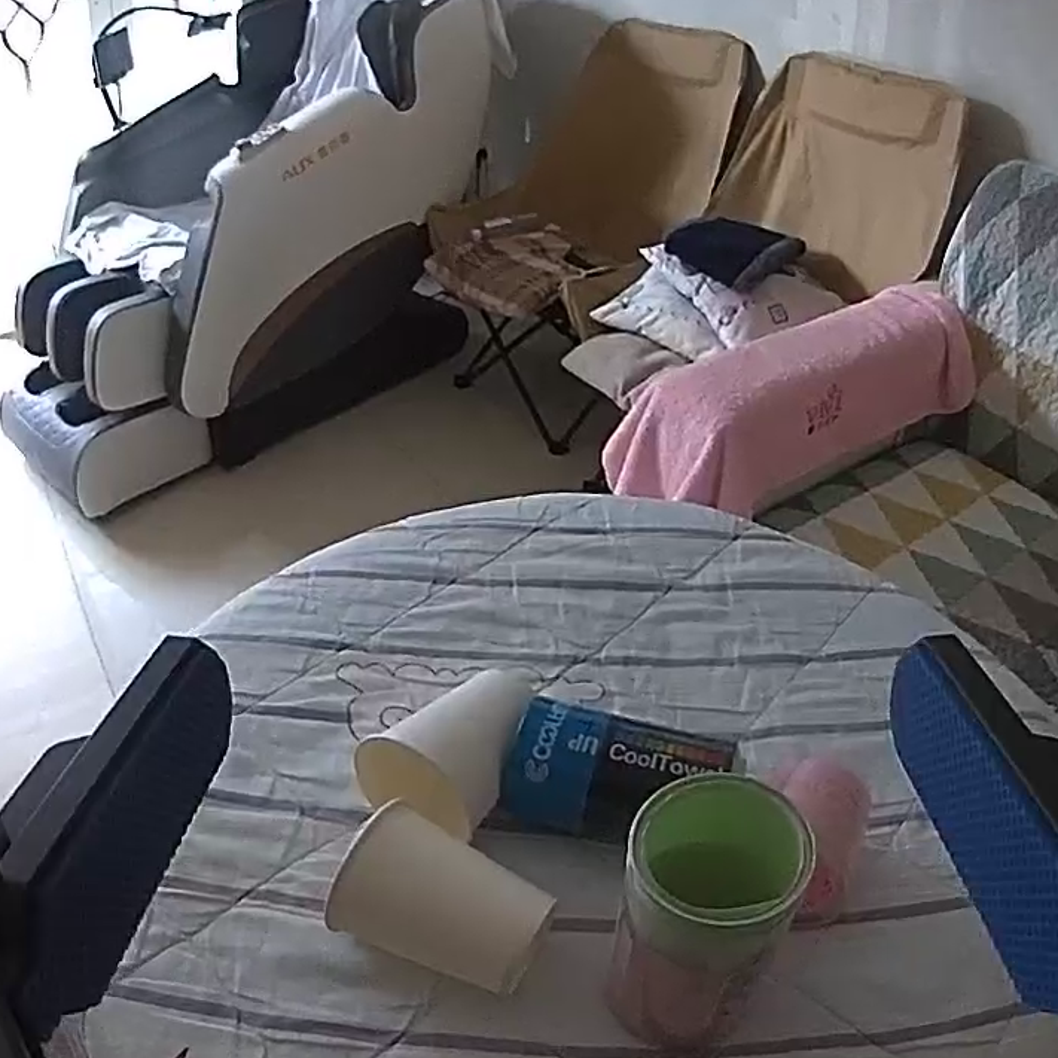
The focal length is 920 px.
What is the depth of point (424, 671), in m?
0.53
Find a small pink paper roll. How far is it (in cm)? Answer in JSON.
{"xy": [835, 801], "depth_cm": 38.7}
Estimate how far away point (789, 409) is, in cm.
116.5
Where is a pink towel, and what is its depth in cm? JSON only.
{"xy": [735, 424], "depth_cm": 110.9}
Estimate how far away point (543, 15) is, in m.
2.47
